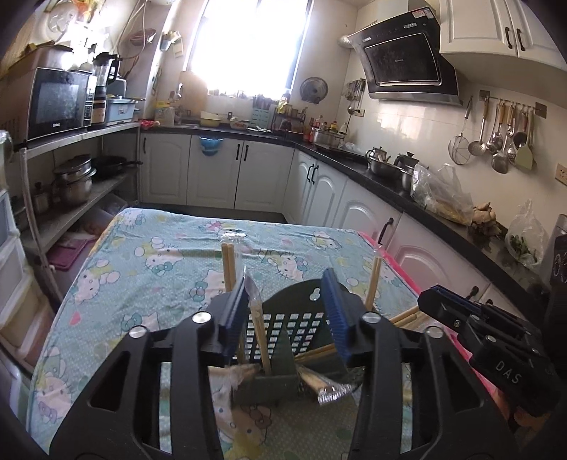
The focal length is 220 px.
Work out how much farther pixel (284, 148) lies from the camera than pixel (103, 305) does. Report lengths in m. Reply in plain English.
=> Looks like 1.42 metres.
Say how much deeper pixel (351, 122) sits than pixel (158, 350). Report lengths in m. Reply in plain English.
=> My estimate is 1.82 metres.
Estimate how far from the lens pixel (317, 197) is. Report lengths in m. Reply in plain English.
=> 1.30 metres.
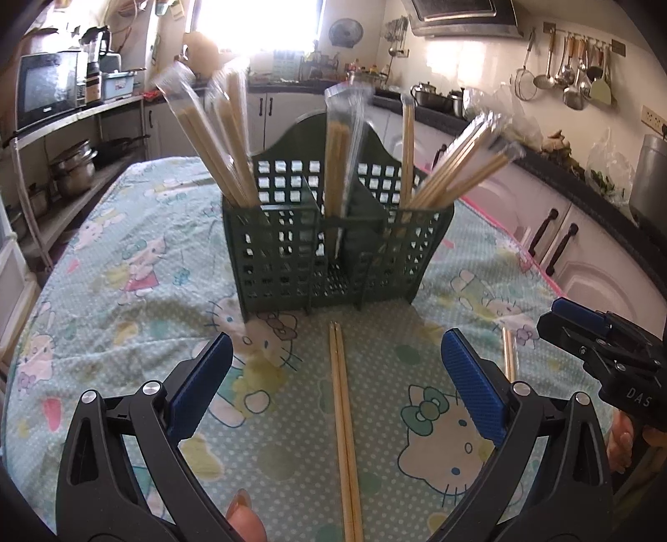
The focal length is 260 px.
Say how much deeper pixel (212, 205) sits than pixel (452, 429). Report lengths in m. Reply in plain English.
=> My estimate is 0.20 metres.
Estimate how far from the lens pixel (269, 221) is. Report lengths in m. Reply in plain English.
=> 0.16 metres.
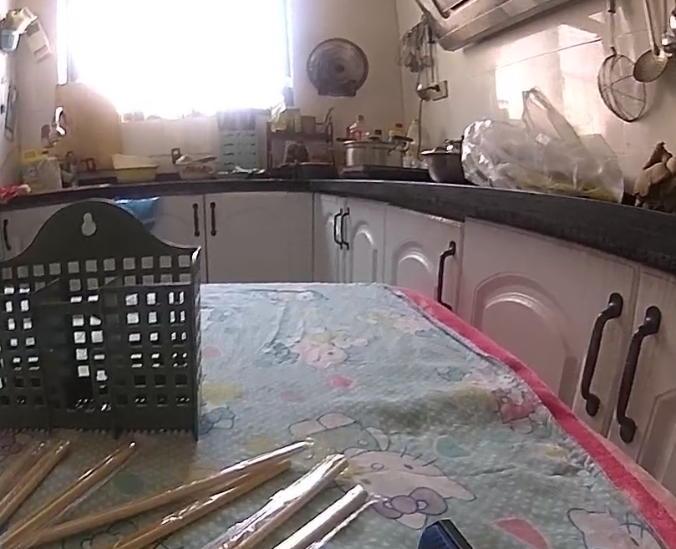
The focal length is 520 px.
Estimate how far from the lens pixel (327, 22) is. Report lengths in m. Reply in plain English.
=> 2.40 metres.
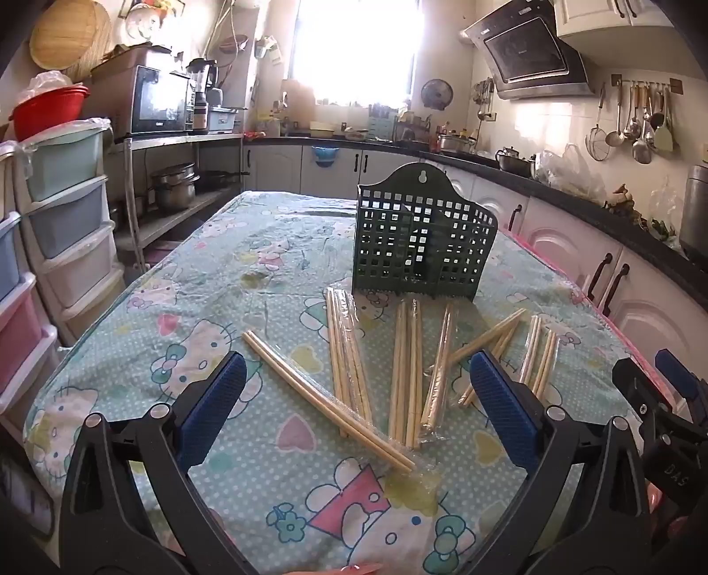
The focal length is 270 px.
Estimate how far from the lens pixel (323, 371) is. Report lengths in m. Reply in plain English.
=> 0.23 metres.
